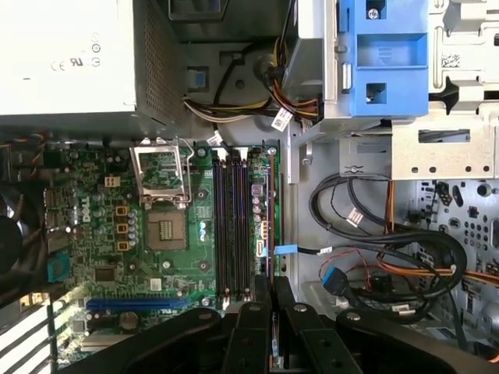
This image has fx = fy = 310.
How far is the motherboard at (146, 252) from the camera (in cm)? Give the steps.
Actual size ≈ 22.3 cm
Edges: (53, 258), (274, 245)
Apparent size = √((274 − 53)² + (258 − 245)²) = 221 px
Distance from the camera = focal length × actual size / apparent size = 310 × 22.3 / 221 = 31.3 cm
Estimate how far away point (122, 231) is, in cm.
31.4
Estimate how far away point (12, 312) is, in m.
0.277
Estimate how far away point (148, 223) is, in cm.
31.8
